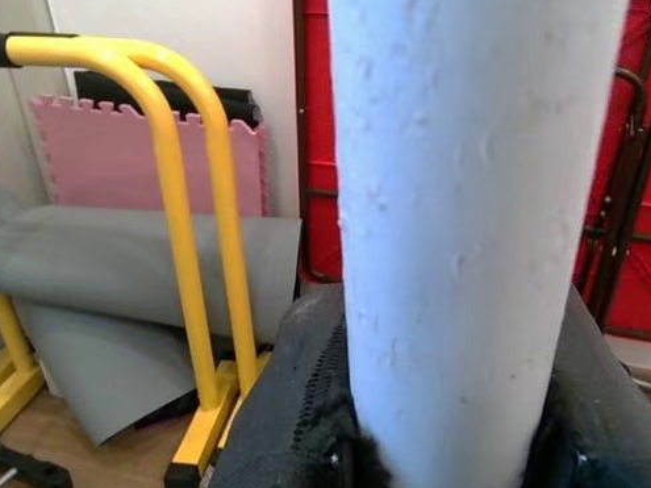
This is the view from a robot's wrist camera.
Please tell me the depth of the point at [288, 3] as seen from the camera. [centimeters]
About 97.2cm.
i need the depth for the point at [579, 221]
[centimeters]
About 6.3cm.
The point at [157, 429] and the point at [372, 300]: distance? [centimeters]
About 112.2cm.
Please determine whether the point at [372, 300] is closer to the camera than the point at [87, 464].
Yes.
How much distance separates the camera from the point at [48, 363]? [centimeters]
About 100.3cm.
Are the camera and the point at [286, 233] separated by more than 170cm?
No.
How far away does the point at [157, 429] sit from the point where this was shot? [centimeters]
About 106.6cm.
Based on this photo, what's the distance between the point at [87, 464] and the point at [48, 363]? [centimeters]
About 20.1cm.
